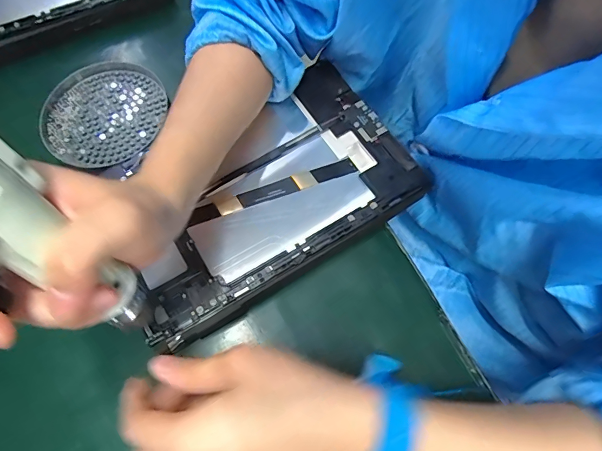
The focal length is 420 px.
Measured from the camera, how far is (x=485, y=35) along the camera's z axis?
0.733 feet

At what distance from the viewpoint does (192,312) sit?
29.3cm

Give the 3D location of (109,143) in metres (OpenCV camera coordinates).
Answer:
(-0.172, -0.074, 0.364)

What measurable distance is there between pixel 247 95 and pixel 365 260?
159 mm

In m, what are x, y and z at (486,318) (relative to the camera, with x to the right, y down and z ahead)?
(0.184, 0.093, 0.430)

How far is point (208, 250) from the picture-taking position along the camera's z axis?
1.033 ft

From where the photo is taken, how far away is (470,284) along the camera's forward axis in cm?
43.4

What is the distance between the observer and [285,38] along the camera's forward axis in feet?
1.076

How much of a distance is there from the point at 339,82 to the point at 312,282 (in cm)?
17.6

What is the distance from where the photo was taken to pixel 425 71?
0.298 m

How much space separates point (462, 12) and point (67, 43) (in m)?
0.391

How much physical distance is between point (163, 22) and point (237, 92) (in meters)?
0.209

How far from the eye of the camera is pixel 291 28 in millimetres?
320

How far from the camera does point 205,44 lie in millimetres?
310

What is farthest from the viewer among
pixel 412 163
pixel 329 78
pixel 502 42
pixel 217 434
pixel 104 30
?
pixel 104 30

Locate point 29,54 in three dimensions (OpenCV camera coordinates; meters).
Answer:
(-0.284, -0.178, 0.417)

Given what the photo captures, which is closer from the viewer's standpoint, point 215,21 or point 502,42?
point 502,42

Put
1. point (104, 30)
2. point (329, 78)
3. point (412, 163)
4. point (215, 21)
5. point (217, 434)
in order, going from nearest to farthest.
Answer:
point (217, 434), point (215, 21), point (412, 163), point (329, 78), point (104, 30)

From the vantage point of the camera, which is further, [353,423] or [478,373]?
[478,373]

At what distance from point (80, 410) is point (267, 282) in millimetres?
158

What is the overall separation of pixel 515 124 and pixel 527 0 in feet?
0.188

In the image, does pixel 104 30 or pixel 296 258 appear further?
pixel 104 30

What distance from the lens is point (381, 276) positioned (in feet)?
1.116
